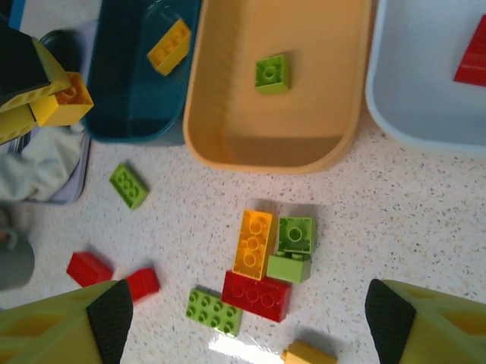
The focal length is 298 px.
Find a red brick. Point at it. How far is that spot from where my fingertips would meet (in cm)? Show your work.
Where the fingertips would meet: at (248, 295), depth: about 9.3 cm
Red brick: at (257, 296), depth: about 28.0 cm
Ahead = object depth - fingertip depth = 28.0 - 9.3 = 18.7 cm
Right of the fingertips: about 1.2 cm
Down from the fingertips: about 7.1 cm
Total distance = sqrt(ahead^2 + right^2 + down^2) = sqrt(18.7^2 + 1.2^2 + 7.1^2) = 20.0 cm
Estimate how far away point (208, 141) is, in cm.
30.7
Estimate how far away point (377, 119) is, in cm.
21.3
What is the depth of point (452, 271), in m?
0.23
